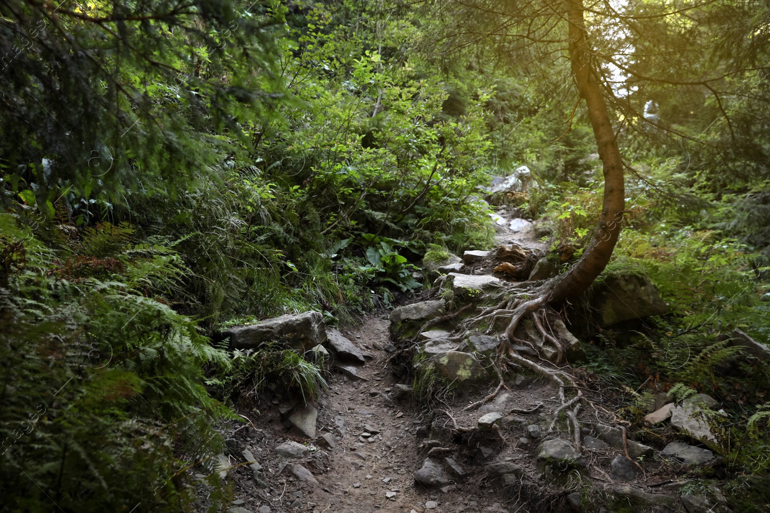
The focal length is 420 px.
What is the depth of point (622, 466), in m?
3.379
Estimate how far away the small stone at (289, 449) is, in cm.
393.2
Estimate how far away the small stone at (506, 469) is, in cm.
364.1
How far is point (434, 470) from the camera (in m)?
3.881
